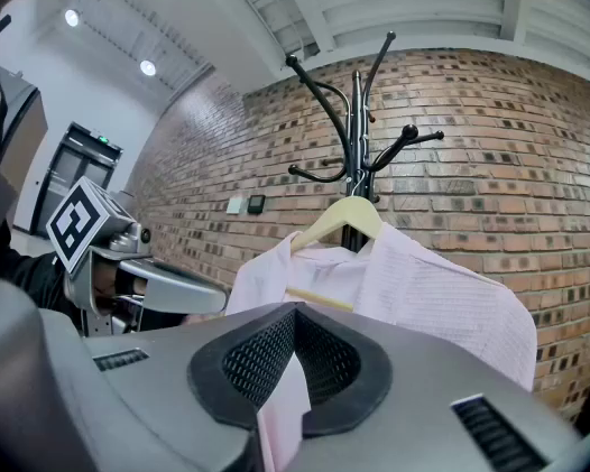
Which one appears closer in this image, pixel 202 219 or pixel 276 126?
pixel 276 126

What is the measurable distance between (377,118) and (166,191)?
190.4 centimetres

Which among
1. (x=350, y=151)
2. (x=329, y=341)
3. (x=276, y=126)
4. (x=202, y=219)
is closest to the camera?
(x=329, y=341)

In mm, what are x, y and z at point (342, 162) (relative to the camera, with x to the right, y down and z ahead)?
(195, -299, 635)

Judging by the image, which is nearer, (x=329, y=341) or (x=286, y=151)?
(x=329, y=341)

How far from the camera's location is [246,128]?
1025 mm

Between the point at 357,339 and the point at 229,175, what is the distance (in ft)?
3.558

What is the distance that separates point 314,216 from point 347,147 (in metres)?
0.380

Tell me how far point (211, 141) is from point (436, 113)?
5.092ft

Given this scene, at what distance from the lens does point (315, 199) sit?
26.02 inches

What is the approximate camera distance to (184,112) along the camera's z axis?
6.949 ft

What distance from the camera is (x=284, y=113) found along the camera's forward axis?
873mm

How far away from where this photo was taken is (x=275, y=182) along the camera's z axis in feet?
2.554

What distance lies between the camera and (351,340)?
7.0 cm

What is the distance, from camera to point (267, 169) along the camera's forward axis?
0.823 m

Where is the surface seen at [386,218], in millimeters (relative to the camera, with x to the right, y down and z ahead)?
(305, -55, 524)

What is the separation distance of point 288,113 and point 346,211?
92.7cm

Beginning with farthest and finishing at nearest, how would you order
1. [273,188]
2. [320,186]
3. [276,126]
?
[276,126] → [273,188] → [320,186]

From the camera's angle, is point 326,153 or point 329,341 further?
point 326,153

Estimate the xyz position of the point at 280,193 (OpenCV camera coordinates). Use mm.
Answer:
(-64, -192, 748)

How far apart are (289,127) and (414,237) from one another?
2.652 ft

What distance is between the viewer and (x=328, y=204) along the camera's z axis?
63.1cm

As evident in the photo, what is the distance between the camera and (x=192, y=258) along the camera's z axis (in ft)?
3.185
